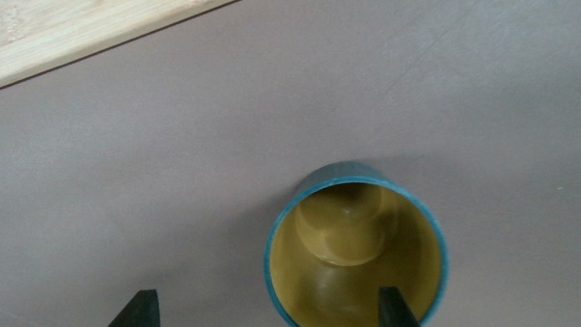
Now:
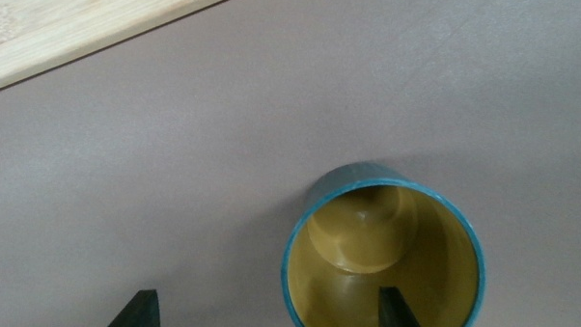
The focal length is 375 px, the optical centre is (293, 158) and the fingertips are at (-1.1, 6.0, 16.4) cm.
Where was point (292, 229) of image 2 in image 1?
[275, 221]
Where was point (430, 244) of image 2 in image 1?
[407, 241]
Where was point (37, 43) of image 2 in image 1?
[43, 43]
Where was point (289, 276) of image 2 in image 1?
[271, 265]
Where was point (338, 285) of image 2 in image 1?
[322, 276]
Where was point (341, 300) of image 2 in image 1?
[324, 291]
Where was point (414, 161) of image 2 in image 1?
[396, 161]
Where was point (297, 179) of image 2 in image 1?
[286, 176]
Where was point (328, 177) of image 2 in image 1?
[315, 174]
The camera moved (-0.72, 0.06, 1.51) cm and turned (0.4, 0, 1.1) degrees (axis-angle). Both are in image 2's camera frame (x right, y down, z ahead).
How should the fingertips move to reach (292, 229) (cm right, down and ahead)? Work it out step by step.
Same point in image 1: (275, 221)
Lens distortion: small
Corrected for the turn = (275, 221) rotated by (-0.4, 0, -1.1) degrees = (276, 224)
Shift in x = 276 - 292 = -16 px
Pixels from centre = 276 - 293 = -17 px
Depth = (focal length * move right - pixels from centre * move ahead) / shift = (375 * (-0.72) - (-17) * 1.51) / (-16) = (-270 - (-25.67)) / (-16) = -244.33 / (-16) = 15.3 cm
Right of the camera = (x - centre x) * depth / focal length = (292 - 293) * 15.3 / 375 = 0.0 cm
Down from the camera = (y - centre y) * depth / focal length = (229 - 158) * 15.3 / 375 = 2.9 cm
From the fingertips = (right, down, depth) - fingertips = (0.0, 2.9, 15.3) - (-1.1, 6.0, 16.4) = (1.1, -3.1, -1.1) cm
Would the fingertips close on that exact spot? no
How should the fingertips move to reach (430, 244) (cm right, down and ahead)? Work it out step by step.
Same point in image 1: (407, 241)
Lens distortion: small
Corrected for the turn = (407, 241) rotated by (-0.4, 0, -1.1) degrees = (409, 242)
Shift in x = 409 - 430 = -21 px
Pixels from centre = 409 - 293 = 116 px
Depth = (focal length * move right - pixels from centre * move ahead) / shift = (375 * (-0.72) - 116 * 1.51) / (-21) = (-270 - 175.16) / (-21) = -445.16 / (-21) = 21.2 cm
Right of the camera = (x - centre x) * depth / focal length = (430 - 293) * 21.2 / 375 = 7.7 cm
Down from the camera = (y - centre y) * depth / focal length = (244 - 158) * 21.2 / 375 = 4.9 cm
From the fingertips = (right, down, depth) - fingertips = (7.7, 4.9, 21.2) - (-1.1, 6.0, 16.4) = (8.8, -1.1, 4.8) cm
Would the fingertips close on that exact spot? no
